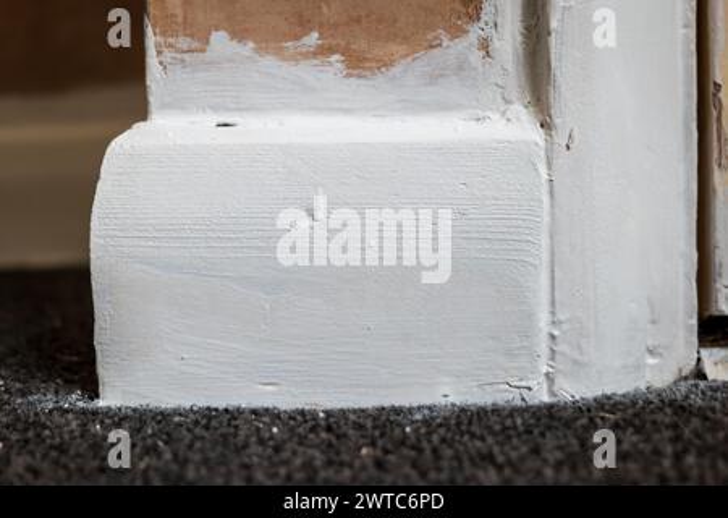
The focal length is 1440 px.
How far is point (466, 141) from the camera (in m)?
0.467
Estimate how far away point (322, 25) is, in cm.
48.0
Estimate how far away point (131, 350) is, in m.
0.463
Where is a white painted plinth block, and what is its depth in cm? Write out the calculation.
Location: (319, 316)
Edges: (93, 267), (546, 261)
Size in the image = √((546 − 93)² + (267 − 261)²) = 453 px
True size ≈ 14.5 cm
Depth = focal length × true size ÷ size in the image = 1440 × 14.5 ÷ 453 = 46.1 cm
